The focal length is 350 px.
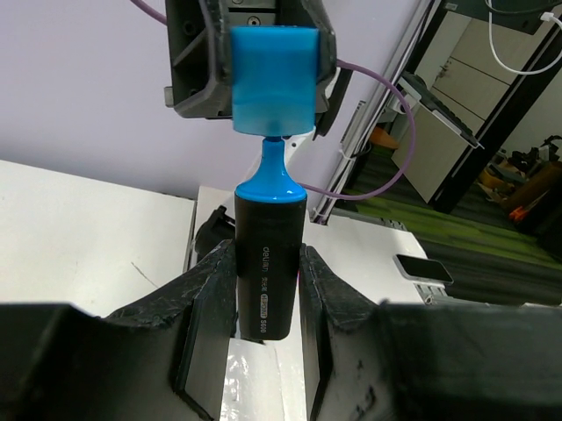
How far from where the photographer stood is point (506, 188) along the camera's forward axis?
397.1 centimetres

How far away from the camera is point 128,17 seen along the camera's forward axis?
0.585 meters

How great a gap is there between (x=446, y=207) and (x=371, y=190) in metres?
0.818

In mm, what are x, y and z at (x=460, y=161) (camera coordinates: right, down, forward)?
(1589, -459, 3033)

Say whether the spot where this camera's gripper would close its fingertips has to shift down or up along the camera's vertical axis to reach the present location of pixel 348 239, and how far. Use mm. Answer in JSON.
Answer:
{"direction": "down", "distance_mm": 48}

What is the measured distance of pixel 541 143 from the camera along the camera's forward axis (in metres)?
3.639

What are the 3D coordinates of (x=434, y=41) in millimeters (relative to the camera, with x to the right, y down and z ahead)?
(1446, -1625, 3224)

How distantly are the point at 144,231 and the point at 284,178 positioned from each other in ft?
1.885

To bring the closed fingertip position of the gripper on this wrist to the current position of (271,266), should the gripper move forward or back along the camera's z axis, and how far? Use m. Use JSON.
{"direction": "back", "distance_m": 0.035}

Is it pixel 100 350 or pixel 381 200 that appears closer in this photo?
pixel 100 350

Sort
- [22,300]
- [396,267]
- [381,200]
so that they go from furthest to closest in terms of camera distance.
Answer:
[381,200], [396,267], [22,300]

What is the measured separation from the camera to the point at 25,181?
64.1 centimetres

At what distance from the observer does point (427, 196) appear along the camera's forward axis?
10.778 ft

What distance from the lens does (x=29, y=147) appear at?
0.693 metres

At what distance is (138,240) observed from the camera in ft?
2.030

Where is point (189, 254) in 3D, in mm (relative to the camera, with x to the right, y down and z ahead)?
(-169, 76, 633)

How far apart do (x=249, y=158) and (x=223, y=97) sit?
64.8 centimetres

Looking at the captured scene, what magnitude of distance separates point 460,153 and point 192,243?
295.2 centimetres

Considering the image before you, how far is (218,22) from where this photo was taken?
0.335ft

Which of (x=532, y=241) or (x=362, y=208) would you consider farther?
(x=532, y=241)

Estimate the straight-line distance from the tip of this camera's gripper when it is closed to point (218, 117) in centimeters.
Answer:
7.9

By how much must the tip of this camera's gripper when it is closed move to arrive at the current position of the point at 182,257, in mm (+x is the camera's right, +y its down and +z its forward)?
(-172, 63, 472)

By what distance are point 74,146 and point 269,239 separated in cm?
72.7

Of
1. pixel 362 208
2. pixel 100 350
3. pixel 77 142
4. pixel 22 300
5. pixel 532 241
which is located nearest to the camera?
pixel 100 350

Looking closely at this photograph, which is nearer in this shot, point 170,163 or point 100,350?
point 100,350

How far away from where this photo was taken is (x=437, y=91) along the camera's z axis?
3.387m

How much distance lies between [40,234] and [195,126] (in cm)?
34.2
